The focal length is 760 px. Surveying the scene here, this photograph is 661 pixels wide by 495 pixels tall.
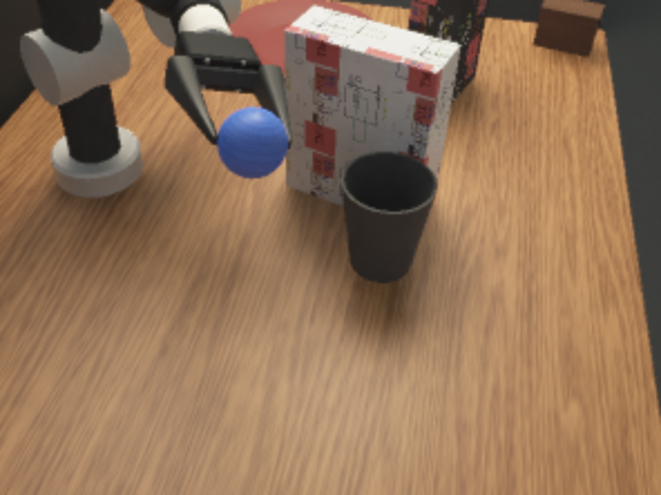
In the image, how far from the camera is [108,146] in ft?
2.70

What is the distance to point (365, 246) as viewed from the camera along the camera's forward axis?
0.73 m

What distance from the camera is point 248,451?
634 mm

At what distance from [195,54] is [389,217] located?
22.9 centimetres

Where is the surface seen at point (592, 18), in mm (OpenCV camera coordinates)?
(360, -316, 1048)

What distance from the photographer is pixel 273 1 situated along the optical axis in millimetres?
1186

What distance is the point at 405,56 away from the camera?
27.46 inches

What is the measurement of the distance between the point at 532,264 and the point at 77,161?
0.50 m

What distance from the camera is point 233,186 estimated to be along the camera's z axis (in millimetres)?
865

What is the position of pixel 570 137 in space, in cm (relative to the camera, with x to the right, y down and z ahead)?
(29.6, -13.8, 95.2)

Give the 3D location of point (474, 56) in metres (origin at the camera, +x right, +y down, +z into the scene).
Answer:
(0.190, -0.253, 1.001)

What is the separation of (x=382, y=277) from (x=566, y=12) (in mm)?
539

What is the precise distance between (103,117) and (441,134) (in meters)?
0.36

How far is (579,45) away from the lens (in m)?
1.08

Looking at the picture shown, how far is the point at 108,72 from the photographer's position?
760 mm

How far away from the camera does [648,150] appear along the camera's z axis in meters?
2.15
